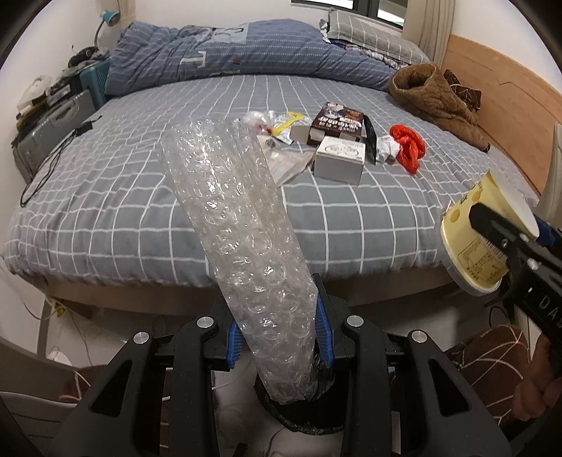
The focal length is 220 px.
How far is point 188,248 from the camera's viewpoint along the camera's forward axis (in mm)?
243

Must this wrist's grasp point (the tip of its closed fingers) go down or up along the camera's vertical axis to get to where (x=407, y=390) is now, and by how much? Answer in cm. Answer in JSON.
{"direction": "down", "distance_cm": 1.8}

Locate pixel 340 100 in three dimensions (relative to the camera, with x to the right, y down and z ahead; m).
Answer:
(0.214, -0.452, 0.625)

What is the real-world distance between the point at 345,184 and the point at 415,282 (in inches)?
11.42

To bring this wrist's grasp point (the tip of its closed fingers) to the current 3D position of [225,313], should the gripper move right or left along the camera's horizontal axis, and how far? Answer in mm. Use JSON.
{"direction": "left", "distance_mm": 22}

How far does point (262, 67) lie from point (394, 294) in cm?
100.4

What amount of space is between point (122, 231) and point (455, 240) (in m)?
0.360

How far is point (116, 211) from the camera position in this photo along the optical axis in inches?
9.75

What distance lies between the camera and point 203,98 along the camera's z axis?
1.848 ft

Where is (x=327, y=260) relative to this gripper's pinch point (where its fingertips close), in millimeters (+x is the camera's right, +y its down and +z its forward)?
(59, 1, 127)

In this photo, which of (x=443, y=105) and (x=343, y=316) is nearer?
(x=343, y=316)

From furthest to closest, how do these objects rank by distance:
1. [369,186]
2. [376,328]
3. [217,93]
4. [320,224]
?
1. [217,93]
2. [369,186]
3. [320,224]
4. [376,328]

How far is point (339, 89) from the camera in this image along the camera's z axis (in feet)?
2.389

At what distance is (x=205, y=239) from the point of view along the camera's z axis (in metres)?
0.081

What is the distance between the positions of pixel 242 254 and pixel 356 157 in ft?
0.846

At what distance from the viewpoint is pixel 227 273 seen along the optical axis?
80 mm

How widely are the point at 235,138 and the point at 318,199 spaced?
194mm

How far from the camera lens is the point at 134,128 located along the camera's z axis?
1.402 feet

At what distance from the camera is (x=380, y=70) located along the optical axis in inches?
30.06

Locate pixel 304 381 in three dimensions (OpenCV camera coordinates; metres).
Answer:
(0.012, 0.071, 0.084)

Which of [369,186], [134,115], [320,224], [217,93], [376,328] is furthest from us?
[217,93]

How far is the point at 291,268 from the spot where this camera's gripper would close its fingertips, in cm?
4.2

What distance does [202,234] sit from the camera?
8.1 centimetres

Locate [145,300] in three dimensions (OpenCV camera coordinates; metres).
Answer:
(-0.261, 0.136, 0.352)

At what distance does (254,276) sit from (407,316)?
822 millimetres

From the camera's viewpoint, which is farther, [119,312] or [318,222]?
[119,312]

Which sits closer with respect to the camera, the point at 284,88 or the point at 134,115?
the point at 134,115
